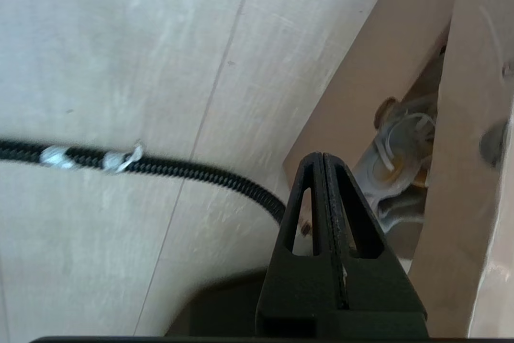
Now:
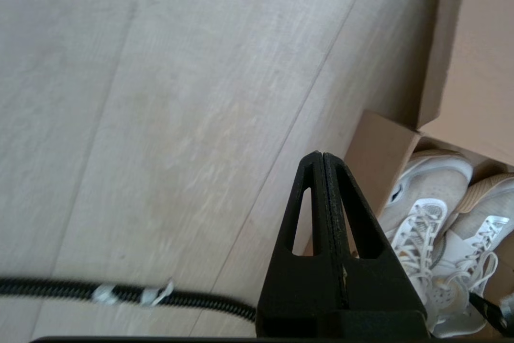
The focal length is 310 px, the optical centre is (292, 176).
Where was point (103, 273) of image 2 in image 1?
[50, 132]
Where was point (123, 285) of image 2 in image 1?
[80, 147]
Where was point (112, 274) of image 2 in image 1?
[62, 133]
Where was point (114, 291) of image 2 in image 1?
[68, 154]
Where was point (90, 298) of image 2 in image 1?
[38, 160]
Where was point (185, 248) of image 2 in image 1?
[148, 100]
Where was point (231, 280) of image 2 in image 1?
[214, 144]
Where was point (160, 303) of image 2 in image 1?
[129, 170]
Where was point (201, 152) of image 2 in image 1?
out of view
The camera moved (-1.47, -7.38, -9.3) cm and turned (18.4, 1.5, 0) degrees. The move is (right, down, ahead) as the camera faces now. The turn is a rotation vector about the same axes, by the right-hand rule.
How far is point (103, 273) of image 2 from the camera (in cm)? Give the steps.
Match in image 1: (50, 132)
Lens distortion: small
Without the rotation = (50, 132) rotated by (-18.4, -1.5, 0) degrees = (35, 233)
Parallax in x = 35 - 103 = -68 px
Pixels from centre = 35 - 292 = -257 px
Depth = (focal length × move right - pixels from centre × move ahead) / parallax = (310 × (-1.47) - (-257) × (-9.3)) / (-68) = (-455.7 - 2390.1) / (-68) = -2845.8 / (-68) = 41.9 cm
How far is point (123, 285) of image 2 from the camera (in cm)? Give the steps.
Match in image 1: (80, 147)
Lens distortion: small
Without the rotation = (80, 147) rotated by (-18.4, -1.5, 0) degrees = (63, 248)
Parallax in x = 63 - 123 = -60 px
Pixels from centre = 63 - 292 = -229 px
Depth = (focal length × move right - pixels from centre × move ahead) / parallax = (310 × (-1.47) - (-229) × (-9.3)) / (-60) = (-455.7 - 2129.7) / (-60) = -2585.4 / (-60) = 43.1 cm
